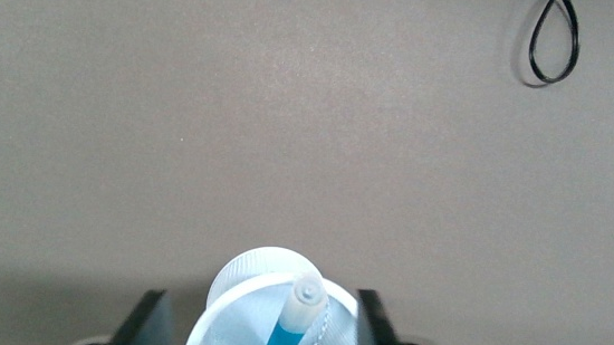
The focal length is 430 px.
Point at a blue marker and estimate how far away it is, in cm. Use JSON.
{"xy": [306, 302], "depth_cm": 17.5}
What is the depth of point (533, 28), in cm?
32.2
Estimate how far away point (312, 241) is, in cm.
29.1
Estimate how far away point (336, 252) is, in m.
0.29
